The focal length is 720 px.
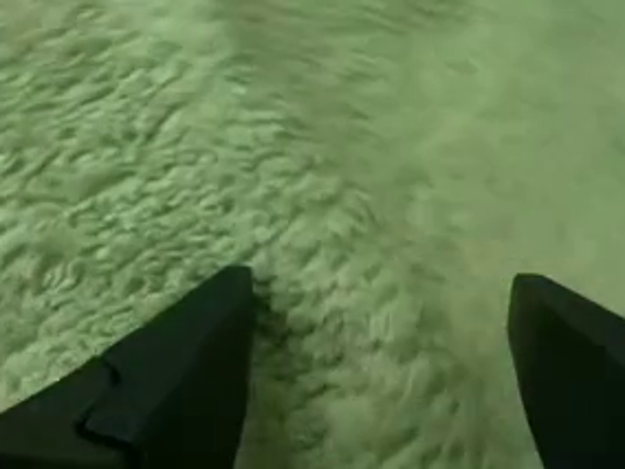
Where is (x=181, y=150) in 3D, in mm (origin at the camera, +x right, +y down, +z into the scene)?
(-20, -13, 111)

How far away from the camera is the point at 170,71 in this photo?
0.112m

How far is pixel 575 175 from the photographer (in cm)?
12.7

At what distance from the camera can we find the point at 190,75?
112 millimetres

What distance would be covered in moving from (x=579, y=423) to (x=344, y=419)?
0.113 feet

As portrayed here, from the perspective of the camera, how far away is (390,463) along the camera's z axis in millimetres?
105

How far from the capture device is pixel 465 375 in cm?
11.1

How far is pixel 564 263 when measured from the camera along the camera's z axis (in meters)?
0.122

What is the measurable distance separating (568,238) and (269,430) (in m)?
0.061

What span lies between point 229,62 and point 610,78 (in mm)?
73

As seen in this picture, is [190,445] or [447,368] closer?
[190,445]

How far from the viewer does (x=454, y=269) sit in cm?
11.7

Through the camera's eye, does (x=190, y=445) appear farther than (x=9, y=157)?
No

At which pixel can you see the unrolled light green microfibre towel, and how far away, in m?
(278,69), 0.118 m

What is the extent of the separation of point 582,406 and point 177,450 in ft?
0.152

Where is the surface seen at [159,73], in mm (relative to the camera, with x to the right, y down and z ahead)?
(-24, -26, 112)

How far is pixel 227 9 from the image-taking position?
0.117m
